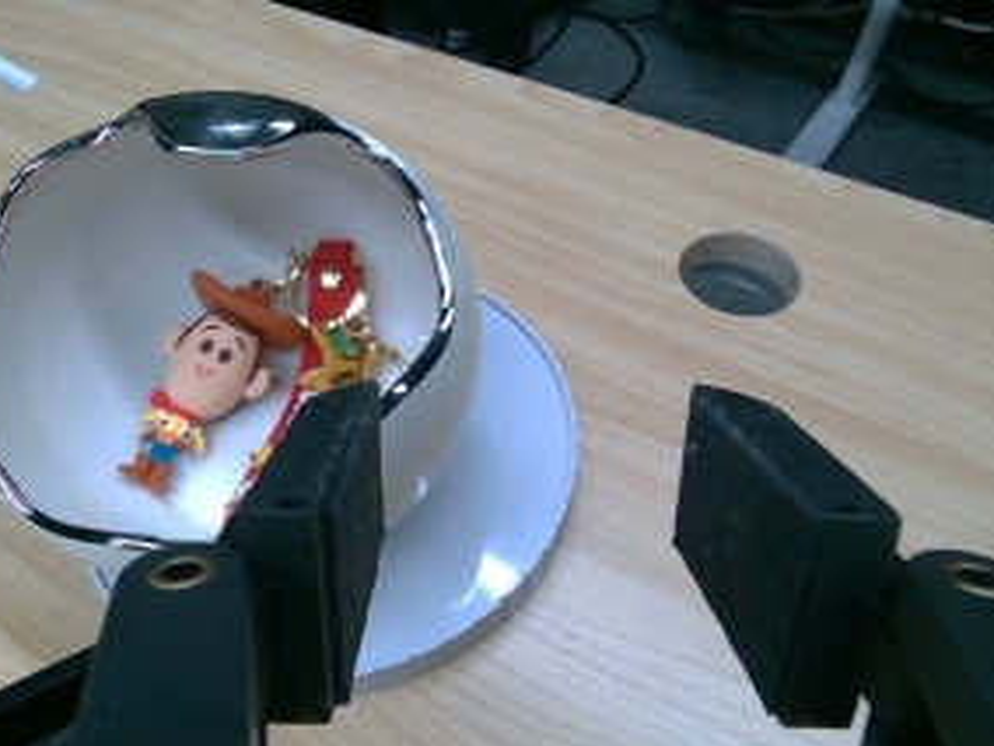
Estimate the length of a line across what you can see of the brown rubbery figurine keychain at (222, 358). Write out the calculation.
Physical size ≈ 7.4 cm
Endpoints: (158, 495), (258, 283)
Size in the image = √((258 - 158)² + (495 - 283)²) = 234 px
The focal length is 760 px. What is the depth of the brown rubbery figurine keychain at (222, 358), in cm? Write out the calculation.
Distance = focal length · physical size / size in the image = 760 · 7.4 / 234 = 24.0 cm
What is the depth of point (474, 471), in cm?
24.7
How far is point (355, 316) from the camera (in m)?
0.251
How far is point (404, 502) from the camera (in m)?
0.193
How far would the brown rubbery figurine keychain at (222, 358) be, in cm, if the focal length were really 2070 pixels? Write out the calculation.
Distance = focal length · physical size / size in the image = 2070 · 7.4 / 234 = 65.5 cm
